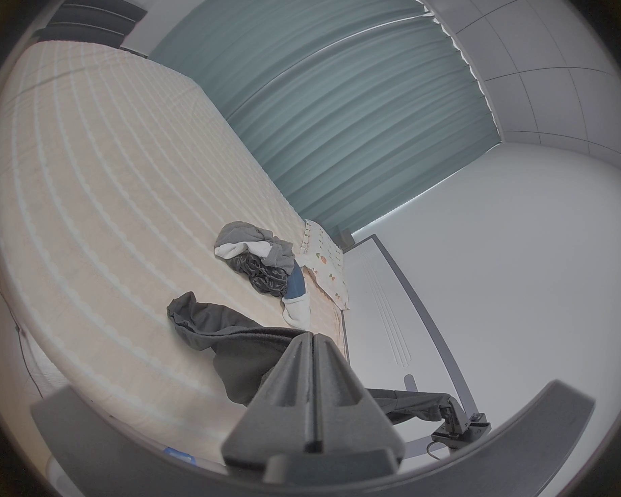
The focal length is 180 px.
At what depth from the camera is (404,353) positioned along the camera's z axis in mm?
615

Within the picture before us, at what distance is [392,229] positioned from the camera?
1.445 m

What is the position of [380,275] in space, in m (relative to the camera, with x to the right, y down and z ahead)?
(0.449, 0.173, 1.081)

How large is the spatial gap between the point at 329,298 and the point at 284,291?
49.0 cm

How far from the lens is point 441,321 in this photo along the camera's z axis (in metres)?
0.619

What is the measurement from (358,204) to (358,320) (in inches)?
47.31

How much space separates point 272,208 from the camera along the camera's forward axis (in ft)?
3.344

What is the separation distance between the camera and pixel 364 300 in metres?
1.000

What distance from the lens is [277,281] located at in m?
0.559

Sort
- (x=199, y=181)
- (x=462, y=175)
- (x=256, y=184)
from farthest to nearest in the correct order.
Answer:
(x=462, y=175) > (x=256, y=184) > (x=199, y=181)

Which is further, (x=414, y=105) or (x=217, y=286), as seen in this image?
(x=414, y=105)

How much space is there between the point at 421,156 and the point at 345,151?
2.577 feet

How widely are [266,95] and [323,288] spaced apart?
1.716m

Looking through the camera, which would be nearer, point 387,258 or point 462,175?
point 387,258

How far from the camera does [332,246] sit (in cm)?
141.9

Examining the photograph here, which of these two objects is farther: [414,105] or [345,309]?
[414,105]

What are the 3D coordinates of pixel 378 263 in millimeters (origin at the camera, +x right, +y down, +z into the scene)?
(474, 107, 1178)

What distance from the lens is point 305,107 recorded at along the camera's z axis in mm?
1314

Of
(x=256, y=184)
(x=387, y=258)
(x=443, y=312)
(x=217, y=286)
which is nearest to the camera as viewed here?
(x=217, y=286)

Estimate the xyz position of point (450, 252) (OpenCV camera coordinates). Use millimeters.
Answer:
(821, 25, 856)

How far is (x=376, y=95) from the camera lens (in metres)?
1.213

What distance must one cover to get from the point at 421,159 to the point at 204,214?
1.904 metres

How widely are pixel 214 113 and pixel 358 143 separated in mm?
1228
